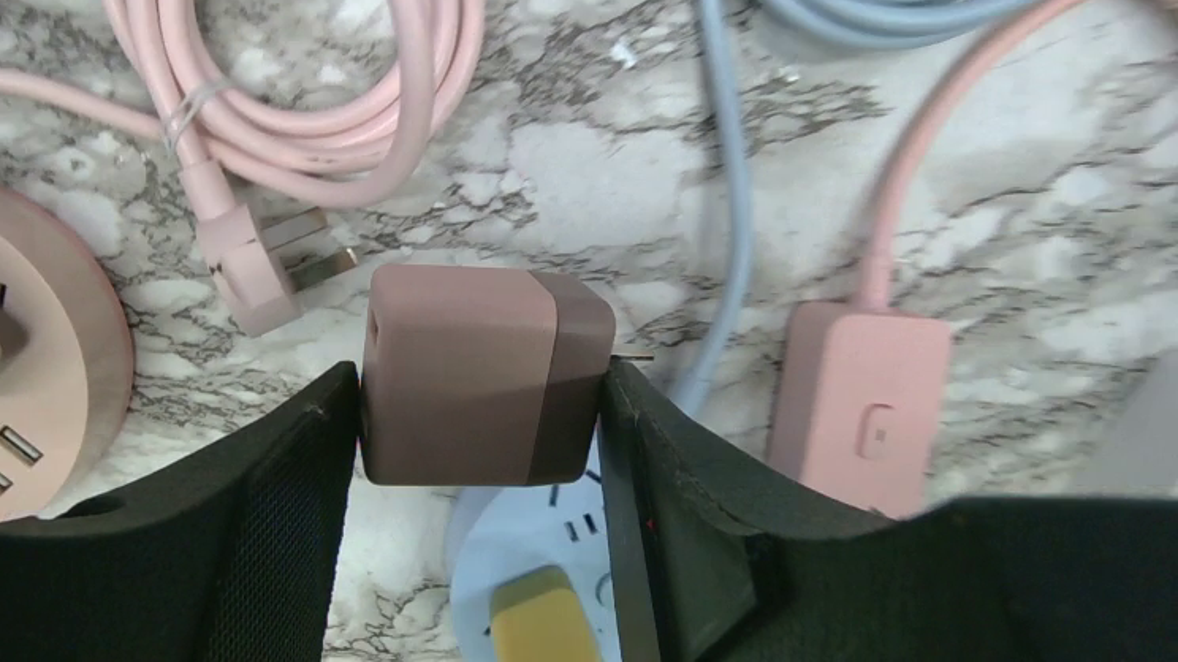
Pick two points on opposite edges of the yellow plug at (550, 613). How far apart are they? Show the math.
True span ~ 2.7 cm
Edges: (491, 613), (583, 613)
Span in the image = 583 - 491 = 92 px
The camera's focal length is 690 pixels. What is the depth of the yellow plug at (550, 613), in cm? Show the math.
Distance from the camera = focal length * true span / span in the image = 690 * 2.7 / 92 = 20.3 cm
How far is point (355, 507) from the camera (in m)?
0.23
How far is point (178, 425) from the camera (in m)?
0.22
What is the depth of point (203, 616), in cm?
6.8
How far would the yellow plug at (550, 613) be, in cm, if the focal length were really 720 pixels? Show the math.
Distance from the camera = focal length * true span / span in the image = 720 * 2.7 / 92 = 21.1 cm
